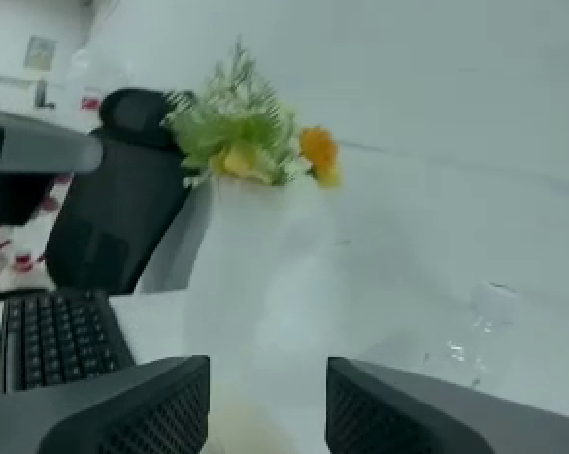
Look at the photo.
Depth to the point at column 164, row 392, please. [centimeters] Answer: Approximately 7.0 centimeters.
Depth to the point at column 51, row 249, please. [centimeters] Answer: Approximately 77.9 centimeters.
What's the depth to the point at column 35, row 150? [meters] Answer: Approximately 0.133 meters.
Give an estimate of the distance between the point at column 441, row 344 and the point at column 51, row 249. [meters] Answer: Approximately 1.038 meters.
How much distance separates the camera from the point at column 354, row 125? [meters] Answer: Approximately 0.378 meters.
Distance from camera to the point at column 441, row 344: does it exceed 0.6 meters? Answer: No.
